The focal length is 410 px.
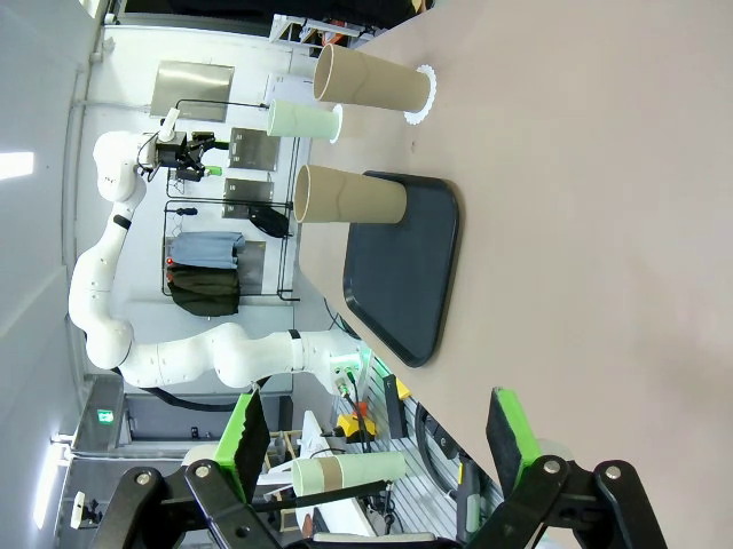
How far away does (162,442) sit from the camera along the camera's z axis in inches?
180.76

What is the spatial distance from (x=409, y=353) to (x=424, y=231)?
7.04 inches

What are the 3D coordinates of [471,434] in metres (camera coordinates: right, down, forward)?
(0.123, 0.175, 0.468)

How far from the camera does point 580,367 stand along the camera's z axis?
332 mm

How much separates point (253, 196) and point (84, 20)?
263.9cm

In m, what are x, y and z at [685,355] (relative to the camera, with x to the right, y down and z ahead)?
(0.232, 0.049, 0.238)

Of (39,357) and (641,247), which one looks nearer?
(641,247)

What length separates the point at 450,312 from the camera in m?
0.517

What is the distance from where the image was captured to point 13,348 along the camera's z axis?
7.006 feet

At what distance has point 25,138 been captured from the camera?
7.169ft

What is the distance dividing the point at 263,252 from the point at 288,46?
2.276 m

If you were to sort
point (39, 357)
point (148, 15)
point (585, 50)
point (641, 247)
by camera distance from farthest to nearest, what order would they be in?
point (148, 15)
point (39, 357)
point (585, 50)
point (641, 247)

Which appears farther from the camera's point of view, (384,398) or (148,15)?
(148,15)

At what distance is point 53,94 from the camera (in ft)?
8.140

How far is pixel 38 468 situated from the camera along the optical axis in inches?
95.02

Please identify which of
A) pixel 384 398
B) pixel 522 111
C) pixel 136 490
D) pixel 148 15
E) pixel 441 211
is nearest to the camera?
pixel 136 490

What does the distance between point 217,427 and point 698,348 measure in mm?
5462

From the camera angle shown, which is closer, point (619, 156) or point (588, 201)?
point (619, 156)

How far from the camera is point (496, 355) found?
43.7 cm

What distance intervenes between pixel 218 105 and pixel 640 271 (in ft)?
14.146

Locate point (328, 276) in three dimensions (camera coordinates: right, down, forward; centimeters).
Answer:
(-9.3, -2.8, 95.5)

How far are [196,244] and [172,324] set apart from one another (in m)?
0.948

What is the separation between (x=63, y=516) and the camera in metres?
2.443
